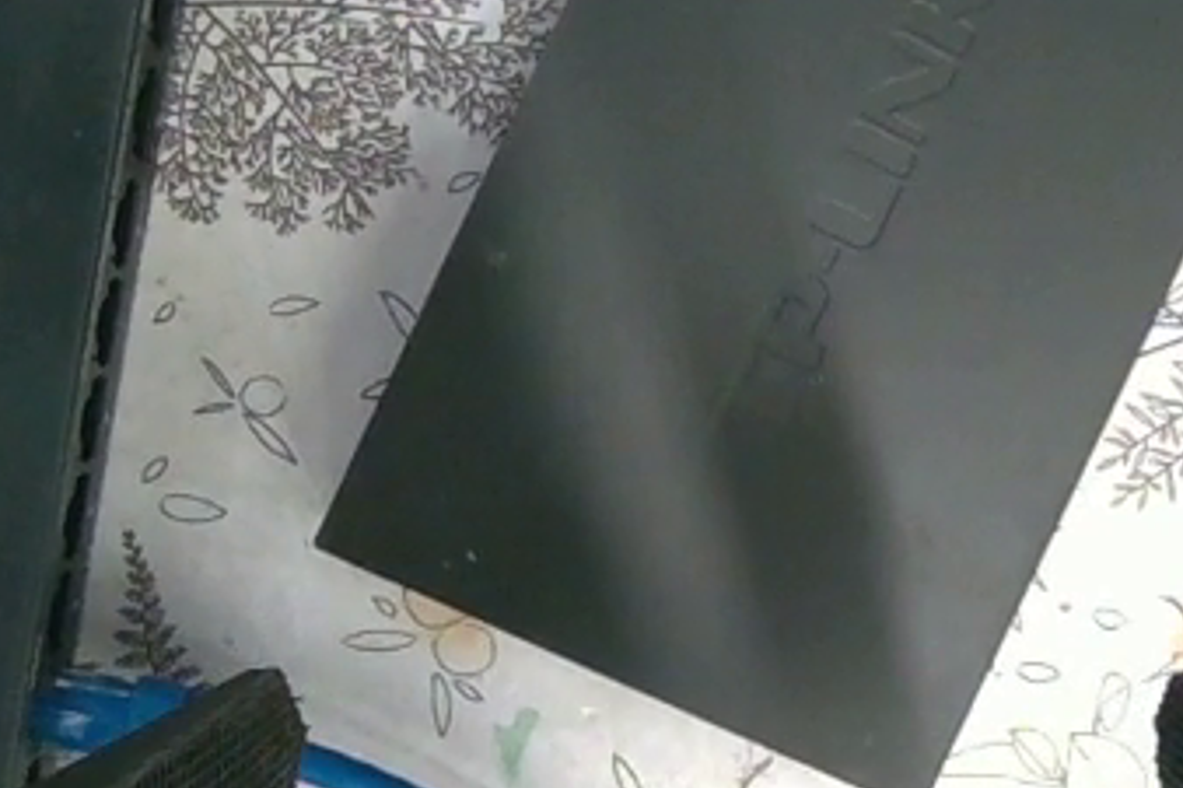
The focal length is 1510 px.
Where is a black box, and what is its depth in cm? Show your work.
Location: (908, 57)
Edges: (546, 49), (1143, 333)
Size in the image = sqrt((1143 - 546)**2 + (333 - 49)**2) = 661 px
True size ~ 9.8 cm
Depth = focal length * true size / size in the image = 1510 * 9.8 / 661 = 22.4 cm
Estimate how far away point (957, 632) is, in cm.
22.8
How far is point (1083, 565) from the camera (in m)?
0.256
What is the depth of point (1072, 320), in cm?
22.6
